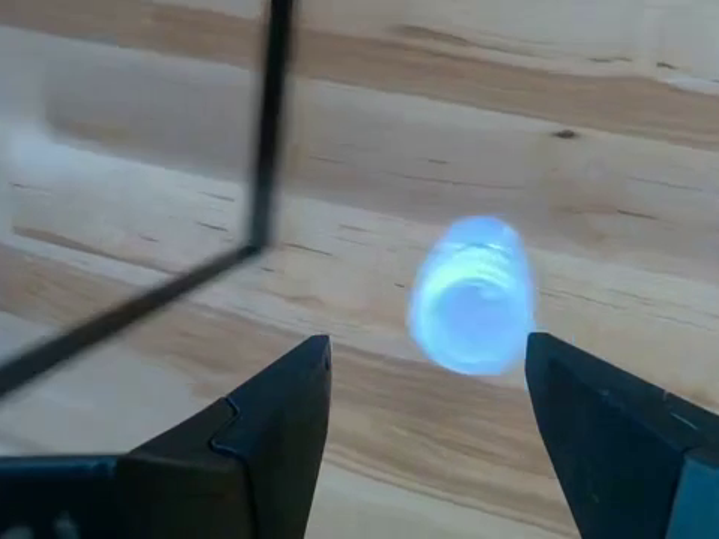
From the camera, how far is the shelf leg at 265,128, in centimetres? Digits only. 19.1
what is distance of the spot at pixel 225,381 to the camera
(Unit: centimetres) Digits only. 23.2
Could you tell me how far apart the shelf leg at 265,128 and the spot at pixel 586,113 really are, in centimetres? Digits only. 11.8
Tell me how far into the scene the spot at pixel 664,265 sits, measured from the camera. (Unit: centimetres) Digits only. 16.7
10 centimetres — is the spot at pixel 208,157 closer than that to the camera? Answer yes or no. No.
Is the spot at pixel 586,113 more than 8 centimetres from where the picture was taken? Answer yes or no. Yes.
